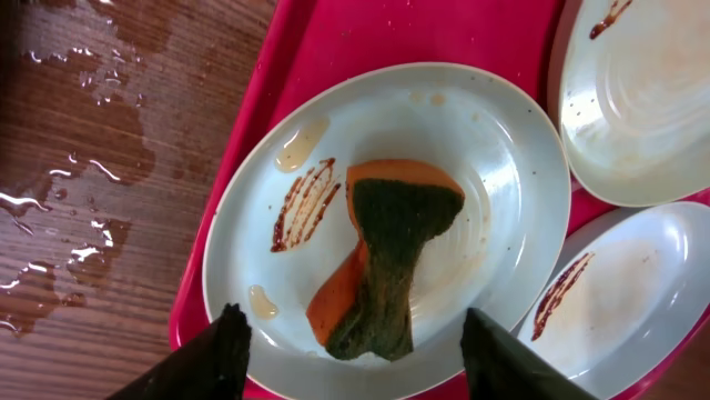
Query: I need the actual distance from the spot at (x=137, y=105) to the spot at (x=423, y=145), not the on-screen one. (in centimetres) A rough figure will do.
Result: 12 centimetres
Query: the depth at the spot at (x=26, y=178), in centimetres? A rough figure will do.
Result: 13 centimetres
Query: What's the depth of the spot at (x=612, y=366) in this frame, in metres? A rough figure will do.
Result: 0.31 metres
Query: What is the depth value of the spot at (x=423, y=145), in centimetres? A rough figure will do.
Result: 17 centimetres
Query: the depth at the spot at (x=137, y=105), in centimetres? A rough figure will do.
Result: 13 centimetres
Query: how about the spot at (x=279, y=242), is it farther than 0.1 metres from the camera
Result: yes
